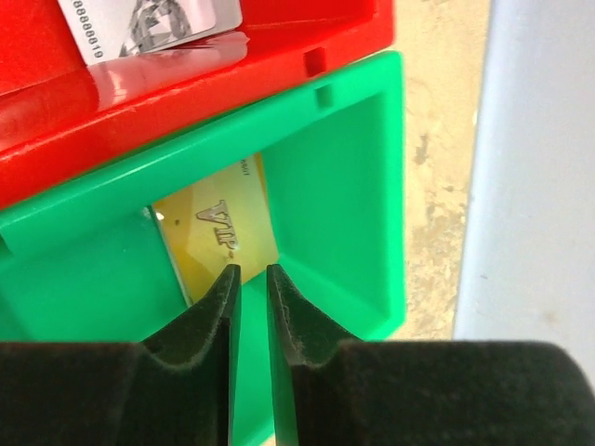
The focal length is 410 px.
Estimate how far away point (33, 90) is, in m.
0.13
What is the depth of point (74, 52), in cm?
14.0
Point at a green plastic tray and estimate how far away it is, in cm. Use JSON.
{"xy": [54, 271], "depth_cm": 16.4}
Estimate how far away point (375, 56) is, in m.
0.12
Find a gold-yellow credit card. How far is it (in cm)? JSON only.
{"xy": [213, 216], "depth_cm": 19.2}
